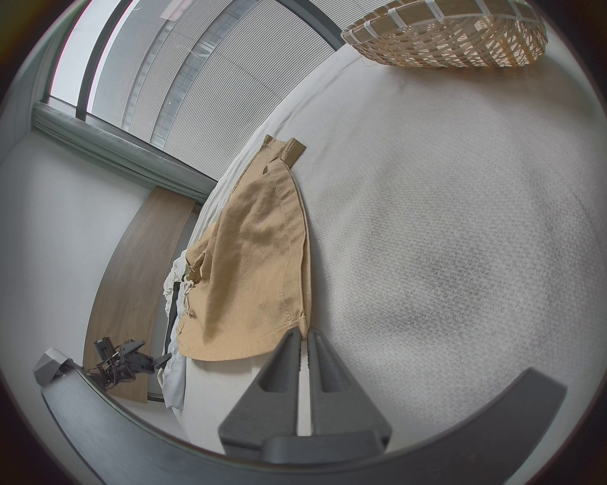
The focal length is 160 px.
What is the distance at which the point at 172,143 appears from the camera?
0.932 m

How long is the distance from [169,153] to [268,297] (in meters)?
1.552

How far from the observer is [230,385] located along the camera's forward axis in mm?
144

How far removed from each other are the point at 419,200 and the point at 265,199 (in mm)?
154

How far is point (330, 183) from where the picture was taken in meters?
0.149

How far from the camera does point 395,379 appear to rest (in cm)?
5.7

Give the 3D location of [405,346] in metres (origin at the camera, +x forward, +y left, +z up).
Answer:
(0.061, -0.049, -0.049)

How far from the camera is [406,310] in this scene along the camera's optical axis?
68mm

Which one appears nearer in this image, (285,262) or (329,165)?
(285,262)

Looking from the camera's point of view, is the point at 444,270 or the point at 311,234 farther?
the point at 311,234

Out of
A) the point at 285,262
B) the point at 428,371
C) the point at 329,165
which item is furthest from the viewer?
the point at 329,165

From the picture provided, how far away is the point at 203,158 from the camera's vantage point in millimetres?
1093

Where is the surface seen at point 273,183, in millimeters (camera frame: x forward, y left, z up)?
(189, 34, 72)

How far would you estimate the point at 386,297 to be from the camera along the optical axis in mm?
78

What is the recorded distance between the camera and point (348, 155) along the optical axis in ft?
0.480

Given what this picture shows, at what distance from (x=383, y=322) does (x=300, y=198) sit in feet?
0.428

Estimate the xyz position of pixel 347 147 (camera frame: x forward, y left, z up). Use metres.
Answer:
(0.152, -0.048, 0.099)

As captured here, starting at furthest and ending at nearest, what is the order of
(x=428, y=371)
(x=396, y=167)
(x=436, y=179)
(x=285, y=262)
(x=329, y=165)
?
(x=329, y=165) → (x=285, y=262) → (x=396, y=167) → (x=436, y=179) → (x=428, y=371)

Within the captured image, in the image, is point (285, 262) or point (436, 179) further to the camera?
point (285, 262)

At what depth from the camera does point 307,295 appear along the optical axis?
0.337 ft

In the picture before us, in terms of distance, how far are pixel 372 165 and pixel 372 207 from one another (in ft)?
0.139

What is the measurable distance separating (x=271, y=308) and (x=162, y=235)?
4.132ft

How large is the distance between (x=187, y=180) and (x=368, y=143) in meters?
1.421
